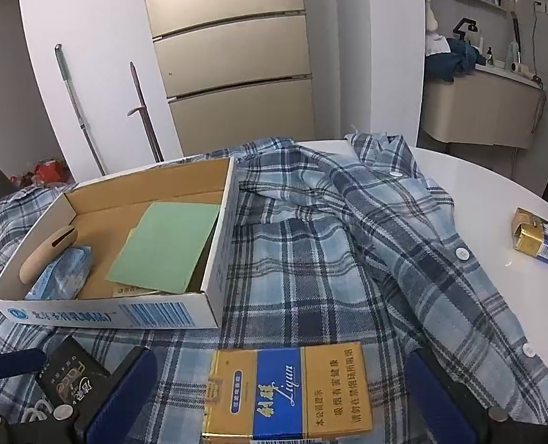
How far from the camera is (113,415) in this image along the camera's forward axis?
2.45 inches

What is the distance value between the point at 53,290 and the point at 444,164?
469 mm

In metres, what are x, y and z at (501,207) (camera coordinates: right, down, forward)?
(0.264, -0.028, 0.270)

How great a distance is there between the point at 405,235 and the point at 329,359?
0.326ft

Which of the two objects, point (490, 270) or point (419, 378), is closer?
point (419, 378)

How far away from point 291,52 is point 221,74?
9.72 inches

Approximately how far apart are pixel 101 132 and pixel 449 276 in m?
1.805

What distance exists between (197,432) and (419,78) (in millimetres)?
1315

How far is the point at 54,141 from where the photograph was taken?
8.635ft

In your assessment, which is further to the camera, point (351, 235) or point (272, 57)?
point (272, 57)

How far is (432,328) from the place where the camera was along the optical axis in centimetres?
13.6

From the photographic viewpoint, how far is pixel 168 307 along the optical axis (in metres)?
0.170

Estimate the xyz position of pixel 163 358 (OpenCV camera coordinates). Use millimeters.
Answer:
(-75, 89, 172)

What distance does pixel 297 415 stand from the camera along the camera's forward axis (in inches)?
4.68

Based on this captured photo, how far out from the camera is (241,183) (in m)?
0.328

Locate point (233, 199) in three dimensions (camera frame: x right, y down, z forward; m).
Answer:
(-0.038, -0.022, 0.278)

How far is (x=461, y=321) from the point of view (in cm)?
13.0

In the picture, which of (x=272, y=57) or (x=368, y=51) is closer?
(x=272, y=57)

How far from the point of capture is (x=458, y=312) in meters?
0.135

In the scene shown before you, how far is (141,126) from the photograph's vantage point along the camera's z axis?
4.863 feet

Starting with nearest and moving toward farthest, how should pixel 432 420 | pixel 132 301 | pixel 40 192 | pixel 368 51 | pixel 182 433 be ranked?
pixel 432 420 → pixel 182 433 → pixel 132 301 → pixel 40 192 → pixel 368 51

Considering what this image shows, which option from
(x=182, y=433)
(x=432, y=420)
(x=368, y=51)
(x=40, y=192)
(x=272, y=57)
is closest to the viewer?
(x=432, y=420)

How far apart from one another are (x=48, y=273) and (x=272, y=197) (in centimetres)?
23.3
